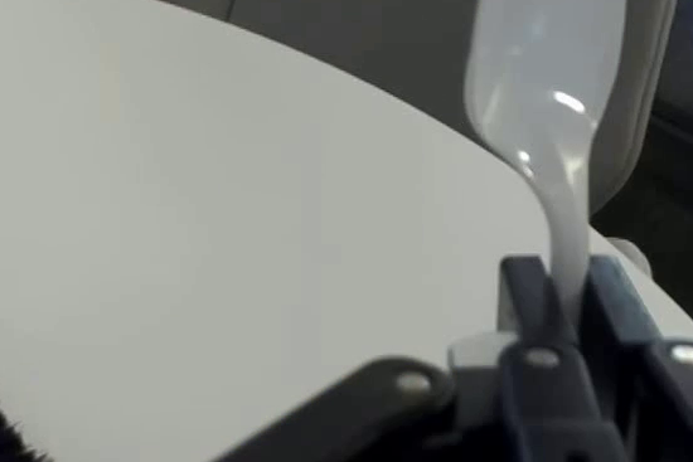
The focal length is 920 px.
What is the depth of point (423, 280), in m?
0.514
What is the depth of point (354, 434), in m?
0.109
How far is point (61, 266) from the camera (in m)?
0.436
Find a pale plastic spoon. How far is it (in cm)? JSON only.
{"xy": [547, 33], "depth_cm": 17.4}
